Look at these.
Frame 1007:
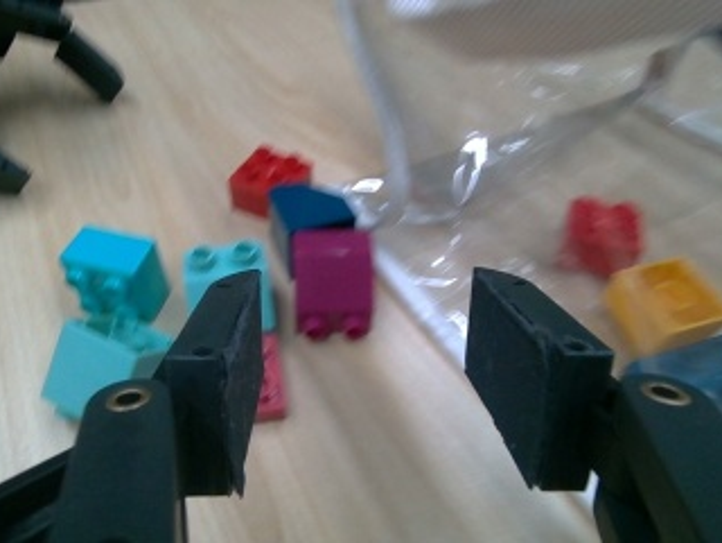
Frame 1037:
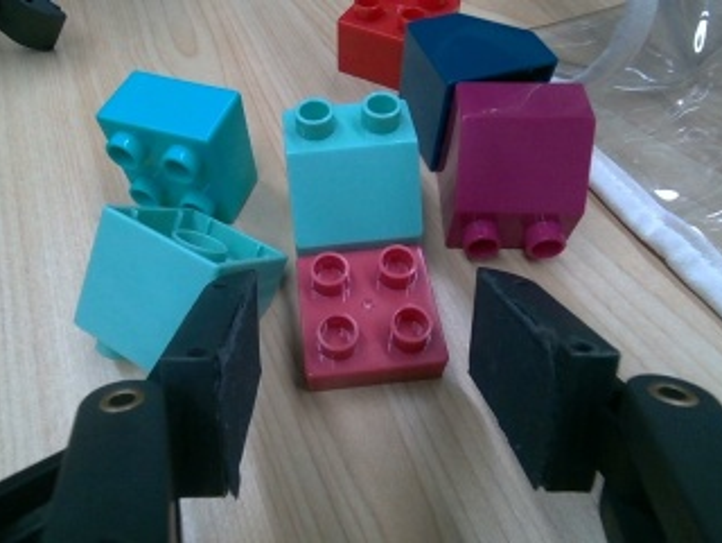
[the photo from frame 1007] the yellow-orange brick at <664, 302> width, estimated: 39 millimetres
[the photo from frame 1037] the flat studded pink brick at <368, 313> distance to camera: 113 millimetres
